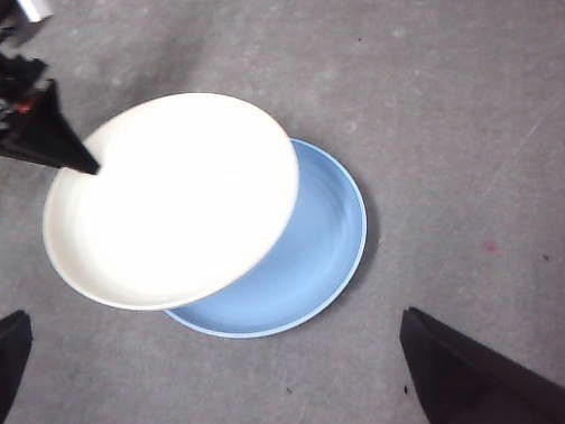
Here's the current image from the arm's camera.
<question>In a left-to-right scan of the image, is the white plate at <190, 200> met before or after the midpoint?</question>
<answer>before</answer>
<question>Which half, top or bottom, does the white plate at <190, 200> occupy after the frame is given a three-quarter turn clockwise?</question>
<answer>bottom</answer>
